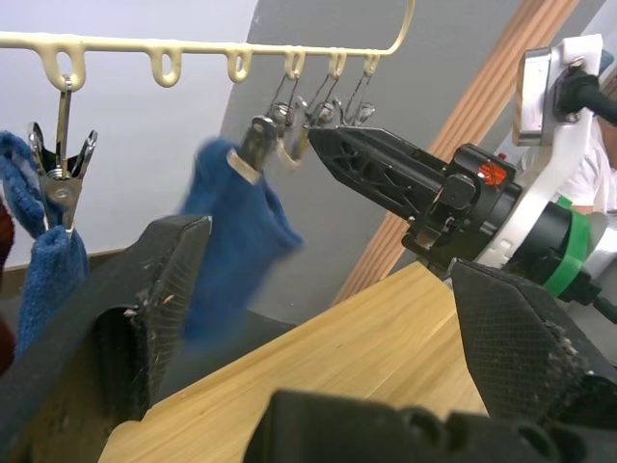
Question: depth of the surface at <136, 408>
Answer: 71 millimetres.

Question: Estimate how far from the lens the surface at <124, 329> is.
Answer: 63 millimetres.

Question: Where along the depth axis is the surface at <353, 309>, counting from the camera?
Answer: 505 millimetres.

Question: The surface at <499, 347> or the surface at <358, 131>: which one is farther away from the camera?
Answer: The surface at <358, 131>.

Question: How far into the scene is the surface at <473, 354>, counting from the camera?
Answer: 93 millimetres.

